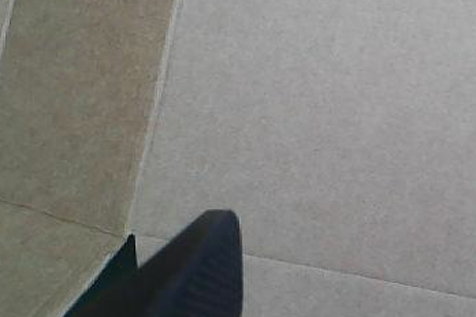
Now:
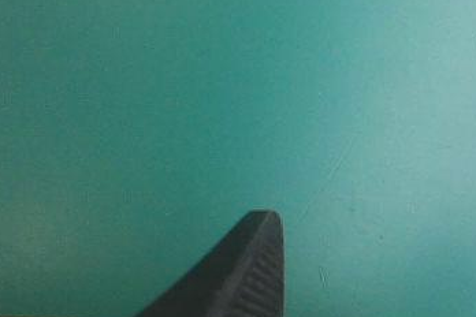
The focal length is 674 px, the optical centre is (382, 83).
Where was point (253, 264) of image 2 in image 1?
on the gripper
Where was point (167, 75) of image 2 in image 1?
out of view
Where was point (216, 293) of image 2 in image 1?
on the gripper
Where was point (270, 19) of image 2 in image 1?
out of view
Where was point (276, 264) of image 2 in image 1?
on the gripper
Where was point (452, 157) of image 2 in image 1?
out of view
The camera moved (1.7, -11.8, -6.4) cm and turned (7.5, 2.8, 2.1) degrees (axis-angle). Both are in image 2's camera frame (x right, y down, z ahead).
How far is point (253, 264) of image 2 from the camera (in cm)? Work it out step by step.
Match in image 1: it moves with the camera, so can't triangulate
Depth ≈ 9.8 cm
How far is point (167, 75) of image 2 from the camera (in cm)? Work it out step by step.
Match in image 1: out of view, so can't triangulate
Depth ≈ 39.8 cm
